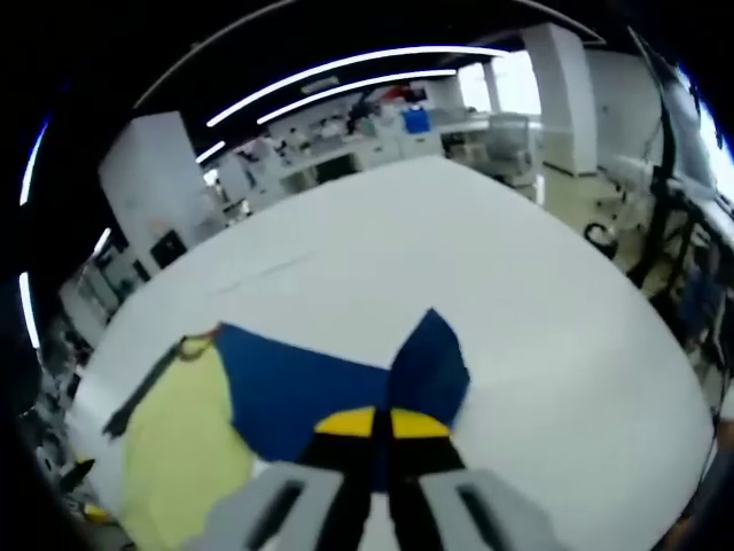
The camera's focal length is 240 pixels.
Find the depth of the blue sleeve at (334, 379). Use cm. It's about 22.8 centimeters away.
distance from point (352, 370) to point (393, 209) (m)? That's roughly 0.385 meters.
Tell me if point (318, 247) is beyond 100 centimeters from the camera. no
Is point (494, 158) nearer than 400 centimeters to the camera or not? yes
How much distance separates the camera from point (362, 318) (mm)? About 284 millimeters.
